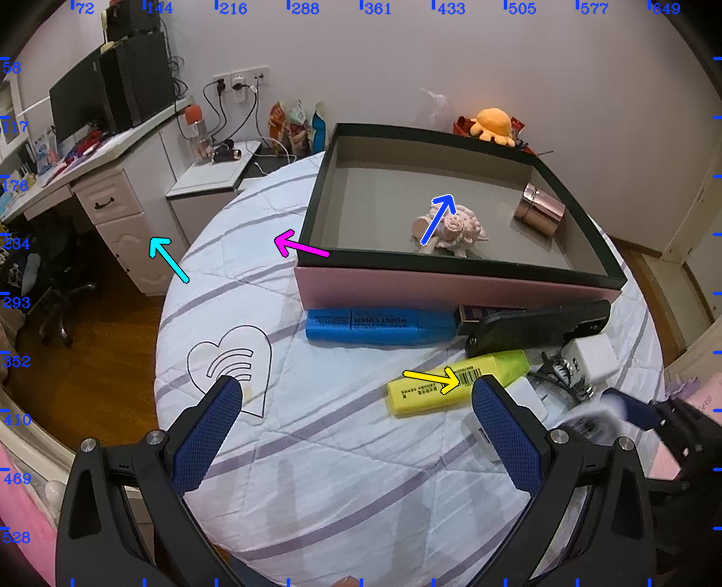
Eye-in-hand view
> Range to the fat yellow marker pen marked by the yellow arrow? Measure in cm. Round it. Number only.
16
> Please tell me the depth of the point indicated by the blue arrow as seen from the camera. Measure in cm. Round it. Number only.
30
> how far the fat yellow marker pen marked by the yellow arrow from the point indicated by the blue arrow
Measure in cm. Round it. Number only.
22
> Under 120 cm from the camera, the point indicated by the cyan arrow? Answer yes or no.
Yes.
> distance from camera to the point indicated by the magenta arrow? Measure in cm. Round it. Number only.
25
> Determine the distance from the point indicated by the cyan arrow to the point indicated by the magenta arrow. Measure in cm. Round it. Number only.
89
